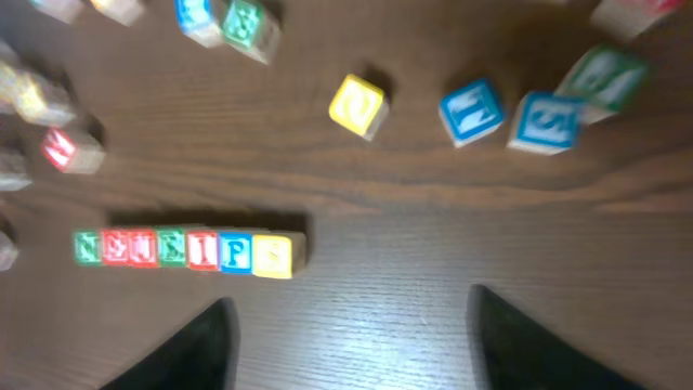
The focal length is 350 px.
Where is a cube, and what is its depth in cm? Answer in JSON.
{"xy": [360, 107], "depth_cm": 24.1}
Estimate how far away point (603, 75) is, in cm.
20.0
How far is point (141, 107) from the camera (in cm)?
33.2
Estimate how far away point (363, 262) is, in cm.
27.1
